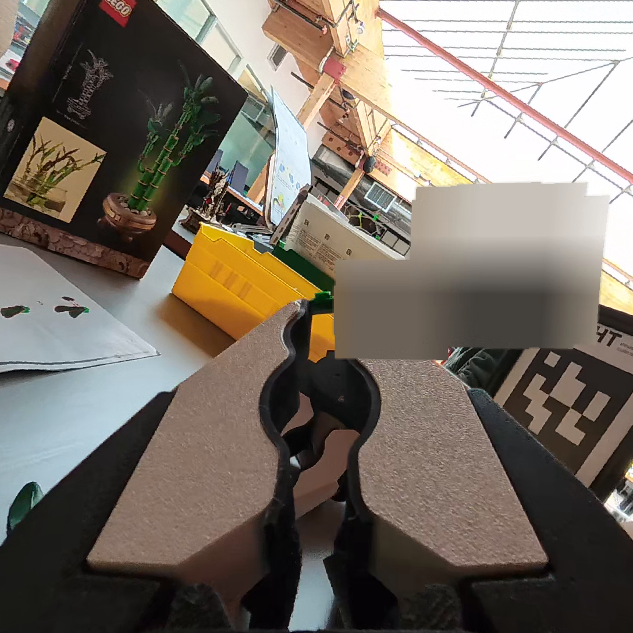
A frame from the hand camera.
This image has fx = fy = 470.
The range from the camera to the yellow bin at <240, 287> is 0.612 meters.
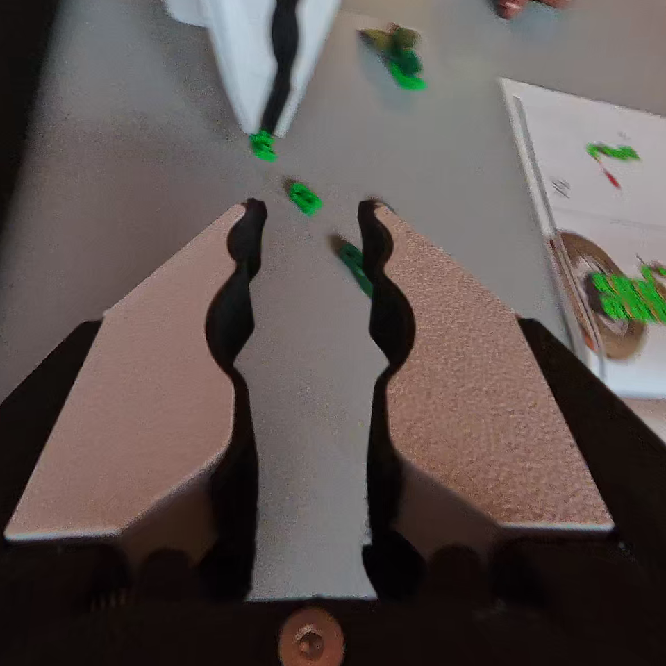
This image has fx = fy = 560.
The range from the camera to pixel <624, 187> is 0.319 meters.
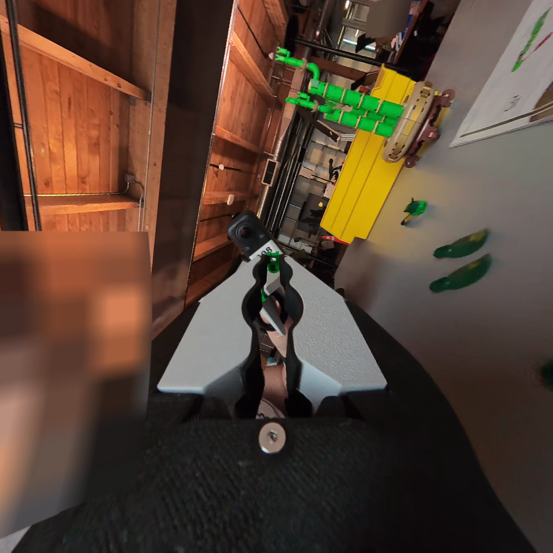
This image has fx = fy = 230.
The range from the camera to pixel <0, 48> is 1.406 meters.
